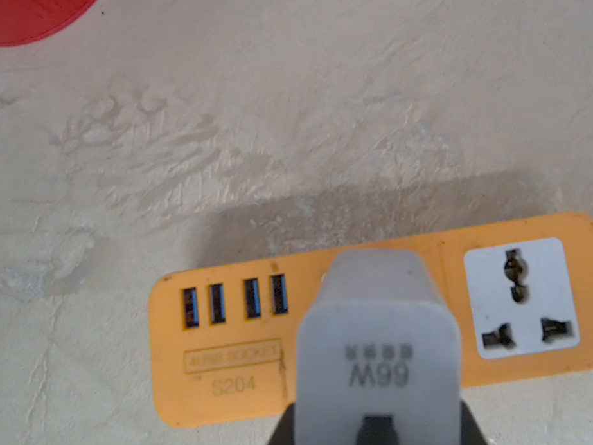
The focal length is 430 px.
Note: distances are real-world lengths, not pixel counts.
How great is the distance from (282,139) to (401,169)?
0.177 feet

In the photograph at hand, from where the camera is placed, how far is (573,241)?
0.135 meters

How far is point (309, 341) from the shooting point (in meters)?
0.080

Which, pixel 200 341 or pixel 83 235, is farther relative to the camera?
pixel 83 235

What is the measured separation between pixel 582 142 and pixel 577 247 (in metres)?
0.053

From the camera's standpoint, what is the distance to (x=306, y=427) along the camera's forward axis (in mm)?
80

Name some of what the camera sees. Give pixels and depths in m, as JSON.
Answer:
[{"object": "orange power strip", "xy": [232, 378], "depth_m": 0.162}, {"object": "white charger", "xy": [376, 338], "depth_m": 0.077}]

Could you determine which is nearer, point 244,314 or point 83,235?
point 244,314

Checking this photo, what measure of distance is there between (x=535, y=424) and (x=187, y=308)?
14.0 cm

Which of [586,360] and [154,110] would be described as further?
[154,110]

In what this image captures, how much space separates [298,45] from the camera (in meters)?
0.194

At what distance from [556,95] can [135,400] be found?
0.214 metres

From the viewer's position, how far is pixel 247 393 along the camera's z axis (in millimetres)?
160

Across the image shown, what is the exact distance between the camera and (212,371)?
0.163 m

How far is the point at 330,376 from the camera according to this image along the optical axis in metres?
0.079

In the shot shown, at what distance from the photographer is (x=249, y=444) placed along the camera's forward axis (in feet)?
0.622

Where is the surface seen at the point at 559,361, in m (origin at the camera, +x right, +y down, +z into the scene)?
(0.088, 0.044, 0.135)

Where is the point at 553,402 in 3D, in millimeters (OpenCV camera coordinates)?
(102, 67, 161)
